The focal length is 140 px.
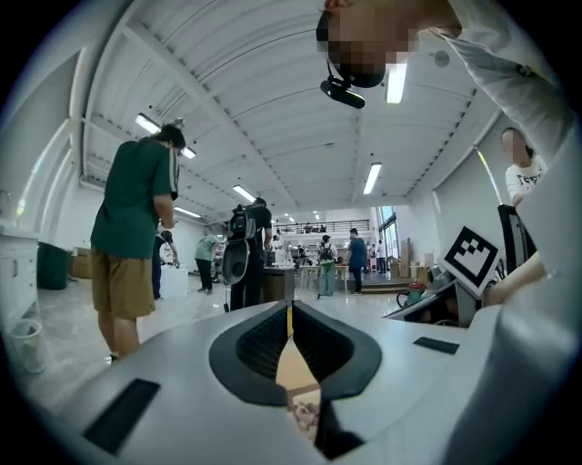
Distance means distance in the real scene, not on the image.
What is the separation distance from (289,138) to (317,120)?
0.566 m

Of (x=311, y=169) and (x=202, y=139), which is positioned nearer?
(x=202, y=139)

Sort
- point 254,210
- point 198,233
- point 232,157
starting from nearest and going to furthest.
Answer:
point 254,210 < point 232,157 < point 198,233

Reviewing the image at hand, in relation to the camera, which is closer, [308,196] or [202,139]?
[202,139]

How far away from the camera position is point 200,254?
2.757 meters

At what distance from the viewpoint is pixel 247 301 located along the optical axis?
4.585 ft

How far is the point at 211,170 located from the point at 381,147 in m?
3.599

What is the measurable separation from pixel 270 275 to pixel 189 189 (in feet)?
12.141

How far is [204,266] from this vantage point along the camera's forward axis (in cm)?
278.5

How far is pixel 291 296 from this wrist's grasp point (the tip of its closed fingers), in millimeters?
1846

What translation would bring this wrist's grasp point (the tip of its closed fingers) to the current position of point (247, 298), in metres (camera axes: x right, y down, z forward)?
(-0.479, 0.671, 1.293)

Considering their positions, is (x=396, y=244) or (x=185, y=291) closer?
(x=185, y=291)

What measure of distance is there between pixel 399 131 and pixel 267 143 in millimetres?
2271

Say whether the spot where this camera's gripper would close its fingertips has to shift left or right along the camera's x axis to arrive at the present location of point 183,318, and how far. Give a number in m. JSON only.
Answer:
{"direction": "left", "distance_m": 1.396}

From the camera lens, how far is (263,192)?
3826mm

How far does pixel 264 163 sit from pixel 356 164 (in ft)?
6.165

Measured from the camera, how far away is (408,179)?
2.767m

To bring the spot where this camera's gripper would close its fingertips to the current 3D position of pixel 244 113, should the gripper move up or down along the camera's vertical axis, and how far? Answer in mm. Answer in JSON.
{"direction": "up", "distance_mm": 1790}

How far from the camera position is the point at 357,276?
9.957 feet

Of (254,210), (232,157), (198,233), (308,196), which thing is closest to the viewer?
(254,210)

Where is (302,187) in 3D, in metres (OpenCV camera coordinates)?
(0.327, -1.249, 3.610)

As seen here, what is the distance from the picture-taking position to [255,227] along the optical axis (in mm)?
1460

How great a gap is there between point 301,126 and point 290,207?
2954 millimetres

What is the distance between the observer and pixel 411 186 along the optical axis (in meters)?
3.041

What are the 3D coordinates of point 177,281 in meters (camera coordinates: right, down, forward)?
(-2.216, 0.963, 2.173)

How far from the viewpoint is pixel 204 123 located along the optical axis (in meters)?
1.588

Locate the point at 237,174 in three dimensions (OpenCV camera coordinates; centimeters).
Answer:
(-125.0, -139.9, 300.7)
